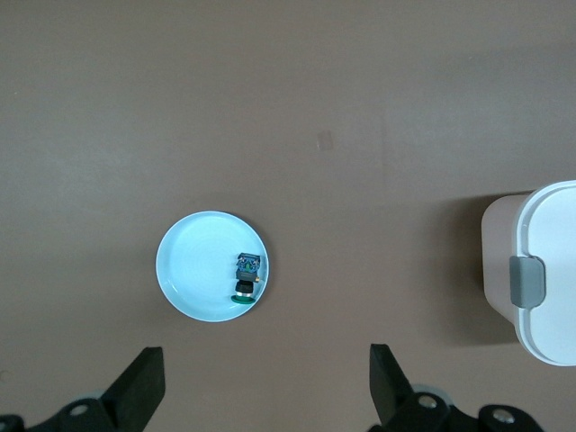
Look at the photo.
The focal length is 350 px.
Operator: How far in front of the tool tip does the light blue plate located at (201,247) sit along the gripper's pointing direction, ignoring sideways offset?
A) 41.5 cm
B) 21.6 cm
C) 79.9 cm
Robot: A
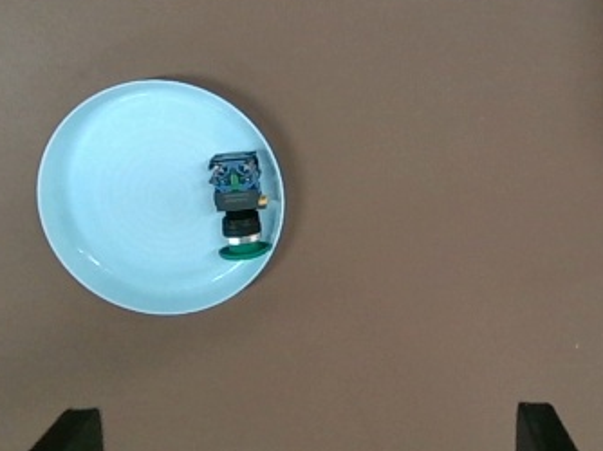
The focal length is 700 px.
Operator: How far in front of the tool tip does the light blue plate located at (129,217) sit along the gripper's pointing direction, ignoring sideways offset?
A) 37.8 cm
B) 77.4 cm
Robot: A
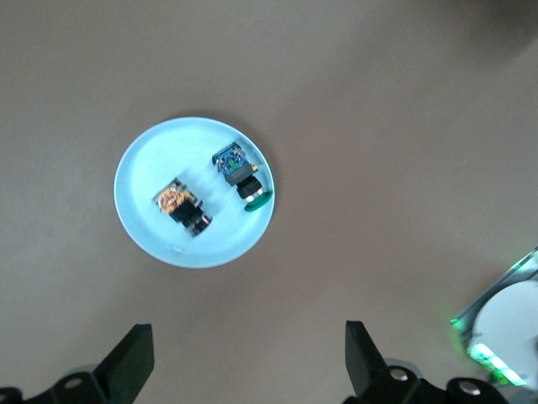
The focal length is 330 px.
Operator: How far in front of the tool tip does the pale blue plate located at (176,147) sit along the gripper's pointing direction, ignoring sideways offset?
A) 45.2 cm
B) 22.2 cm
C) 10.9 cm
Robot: B
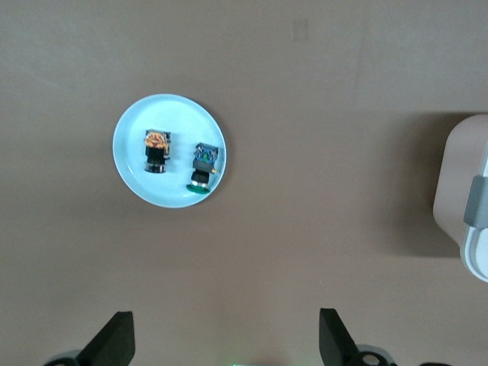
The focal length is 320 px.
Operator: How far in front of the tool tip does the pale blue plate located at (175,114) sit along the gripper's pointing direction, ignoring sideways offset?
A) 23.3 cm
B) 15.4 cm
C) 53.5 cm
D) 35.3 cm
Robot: D
